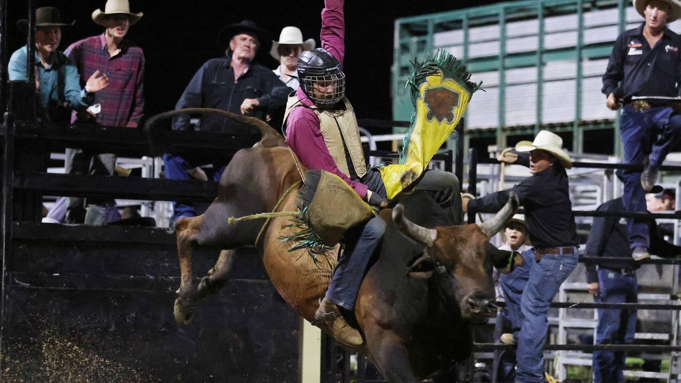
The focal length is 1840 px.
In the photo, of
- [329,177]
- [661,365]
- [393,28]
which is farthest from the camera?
[393,28]

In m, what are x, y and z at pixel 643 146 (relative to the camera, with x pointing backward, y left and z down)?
(-14.12, -2.32, -0.34)

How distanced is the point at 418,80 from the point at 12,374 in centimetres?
302

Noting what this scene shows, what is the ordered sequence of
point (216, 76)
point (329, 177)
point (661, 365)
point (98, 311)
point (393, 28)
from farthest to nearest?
point (393, 28), point (661, 365), point (216, 76), point (98, 311), point (329, 177)

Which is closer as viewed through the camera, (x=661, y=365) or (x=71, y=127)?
(x=71, y=127)

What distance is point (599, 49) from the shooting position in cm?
4097

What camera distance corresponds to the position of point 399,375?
9.40 m

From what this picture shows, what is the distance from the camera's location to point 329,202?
965cm

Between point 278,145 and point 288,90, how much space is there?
173cm

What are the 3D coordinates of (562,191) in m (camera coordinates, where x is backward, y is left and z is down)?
(-13.17, -1.58, 0.00)

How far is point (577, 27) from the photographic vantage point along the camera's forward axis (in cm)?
4187

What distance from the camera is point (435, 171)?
10.9m

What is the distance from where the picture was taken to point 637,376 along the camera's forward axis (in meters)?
17.2

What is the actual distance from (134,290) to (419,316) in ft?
9.19

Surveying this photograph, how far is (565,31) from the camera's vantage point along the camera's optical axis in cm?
4216

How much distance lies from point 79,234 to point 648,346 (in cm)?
438

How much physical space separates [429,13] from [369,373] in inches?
1260

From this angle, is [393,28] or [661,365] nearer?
[661,365]

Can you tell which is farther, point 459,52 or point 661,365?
point 459,52

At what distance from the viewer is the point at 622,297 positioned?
14820mm

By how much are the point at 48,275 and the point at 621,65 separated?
526cm

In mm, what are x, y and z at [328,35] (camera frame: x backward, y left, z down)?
(-11289, 73, -952)

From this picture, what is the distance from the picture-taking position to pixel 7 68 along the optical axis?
38.4ft
